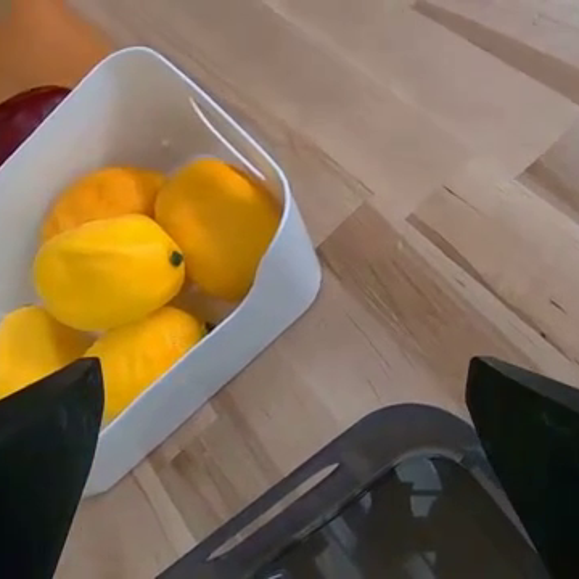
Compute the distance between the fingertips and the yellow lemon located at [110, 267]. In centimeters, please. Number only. 12.3
